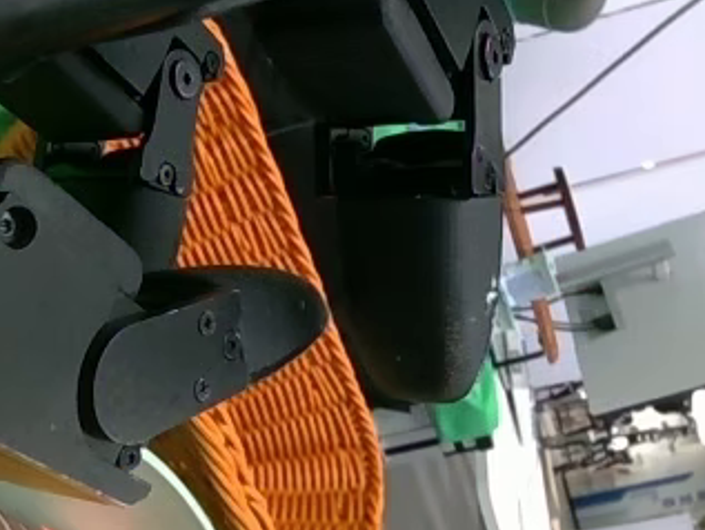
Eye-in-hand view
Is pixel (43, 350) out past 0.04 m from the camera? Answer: yes
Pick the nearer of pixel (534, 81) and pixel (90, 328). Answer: pixel (90, 328)
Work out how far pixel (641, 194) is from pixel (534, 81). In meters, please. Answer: 0.397 m
